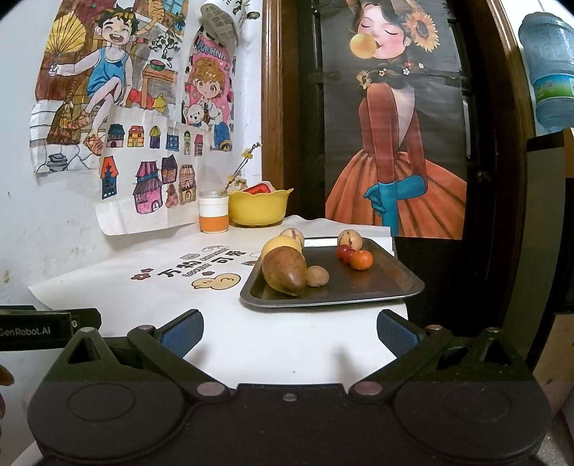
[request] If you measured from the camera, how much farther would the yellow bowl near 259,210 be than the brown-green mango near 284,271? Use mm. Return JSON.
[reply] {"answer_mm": 431}
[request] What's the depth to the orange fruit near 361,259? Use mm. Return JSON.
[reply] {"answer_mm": 370}
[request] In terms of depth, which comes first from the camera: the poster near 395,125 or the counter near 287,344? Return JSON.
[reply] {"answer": "counter"}
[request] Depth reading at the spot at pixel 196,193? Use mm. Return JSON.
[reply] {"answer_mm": 675}
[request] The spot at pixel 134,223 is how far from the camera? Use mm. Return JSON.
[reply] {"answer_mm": 475}
